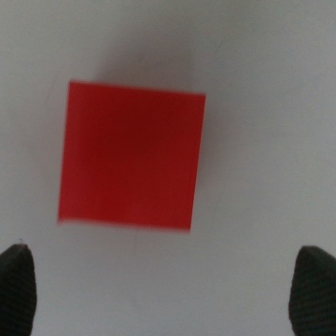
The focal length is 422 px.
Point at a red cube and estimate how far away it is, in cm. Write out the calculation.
Location: (130, 153)
Edge pixels: (62, 151), (197, 163)
Apparent size = √((197 − 62)² + (163 − 151)²) = 136 px
Actual size ≈ 5.0 cm
Distance = focal length × actual size / apparent size = 422 × 5.0 / 136 = 15.5 cm
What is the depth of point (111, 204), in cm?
15.6
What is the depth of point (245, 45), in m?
0.195
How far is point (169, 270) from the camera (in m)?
0.208
